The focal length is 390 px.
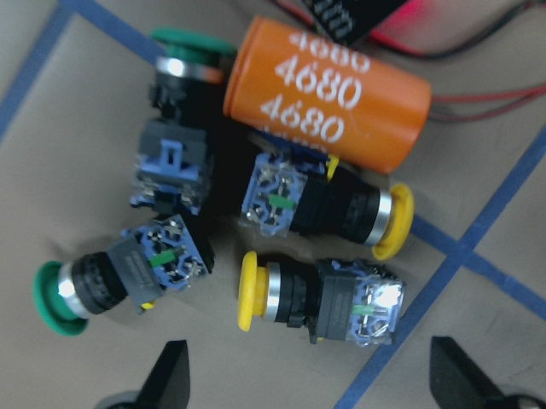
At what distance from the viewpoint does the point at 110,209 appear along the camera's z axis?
0.640 feet

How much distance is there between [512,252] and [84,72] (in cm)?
23.2

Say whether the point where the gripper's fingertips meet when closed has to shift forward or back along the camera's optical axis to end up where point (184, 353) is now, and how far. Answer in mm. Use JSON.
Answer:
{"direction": "back", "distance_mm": 20}

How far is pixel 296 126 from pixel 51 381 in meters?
0.19

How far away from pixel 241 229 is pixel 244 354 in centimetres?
6.9

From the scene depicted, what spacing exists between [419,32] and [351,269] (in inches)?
4.63

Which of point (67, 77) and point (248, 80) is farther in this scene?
point (67, 77)

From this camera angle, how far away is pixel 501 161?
0.20m

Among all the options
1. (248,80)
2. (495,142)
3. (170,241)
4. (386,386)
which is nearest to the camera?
(248,80)

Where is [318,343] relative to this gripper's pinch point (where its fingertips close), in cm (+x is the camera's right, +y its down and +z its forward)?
(1.1, 1.7, 5.2)

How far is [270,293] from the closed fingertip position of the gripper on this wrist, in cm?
3.4

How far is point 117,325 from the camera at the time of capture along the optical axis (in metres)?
0.20

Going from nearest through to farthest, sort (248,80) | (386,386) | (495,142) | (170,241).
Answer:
(248,80) < (170,241) < (495,142) < (386,386)

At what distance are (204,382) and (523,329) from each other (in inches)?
6.97

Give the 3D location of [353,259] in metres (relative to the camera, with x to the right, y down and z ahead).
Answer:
(0.040, 0.029, 0.205)

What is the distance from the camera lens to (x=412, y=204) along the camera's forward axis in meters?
0.19

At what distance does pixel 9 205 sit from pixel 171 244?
87 millimetres

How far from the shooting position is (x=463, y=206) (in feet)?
0.66

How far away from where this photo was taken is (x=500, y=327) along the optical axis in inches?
8.47

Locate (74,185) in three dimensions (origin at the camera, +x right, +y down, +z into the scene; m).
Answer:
(-0.099, -0.009, 0.192)

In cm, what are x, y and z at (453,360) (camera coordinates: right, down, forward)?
(5.7, 5.0, 12.6)

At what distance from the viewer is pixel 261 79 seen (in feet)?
0.49

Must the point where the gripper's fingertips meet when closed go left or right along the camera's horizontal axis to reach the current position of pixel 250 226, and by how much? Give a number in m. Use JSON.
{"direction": "left", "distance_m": 0.025}

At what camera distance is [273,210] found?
0.18 metres

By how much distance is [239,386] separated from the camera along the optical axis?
0.705ft

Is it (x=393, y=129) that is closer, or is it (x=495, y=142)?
(x=393, y=129)

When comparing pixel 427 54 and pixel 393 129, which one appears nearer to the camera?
pixel 393 129
